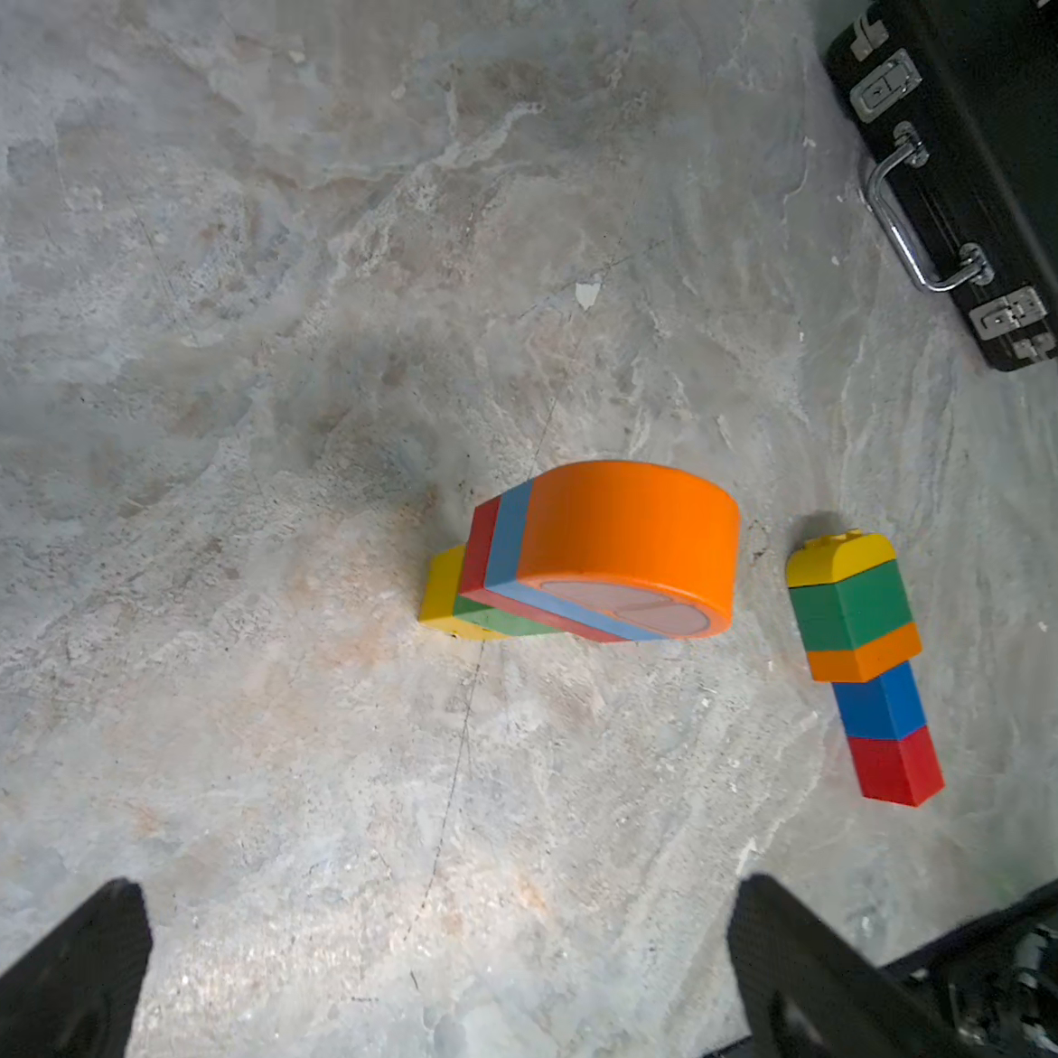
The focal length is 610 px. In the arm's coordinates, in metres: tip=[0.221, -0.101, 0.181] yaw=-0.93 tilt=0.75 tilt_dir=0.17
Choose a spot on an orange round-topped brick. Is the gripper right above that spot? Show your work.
Orange round-topped brick: pixel (632, 529)
Where the gripper would land: (274, 760)
Gap right in the picture: about 0.067 m
Gap up in the picture: about 0.068 m
Picture right, in the arm's axes = (cos(yaw), sin(yaw)) = (cos(-0.93), sin(-0.93)) = (0.598, -0.802)
Picture up, in the arm's axes = (-sin(yaw), cos(yaw)) = (0.802, 0.598)
Move = gap right * picture right + gap up * picture up = 0.067 * (0.598, -0.802) + 0.068 * (0.802, 0.598) = (0.095, -0.013) m
Target = tip + move = (0.221, -0.101) + (0.095, -0.013) = (0.316, -0.114) m
Distance to move = sqrt(0.095^2 + (-0.013)^2) = 0.096 m
Lined up (within 0.02 m)? 0.096 >= 0.02, so no
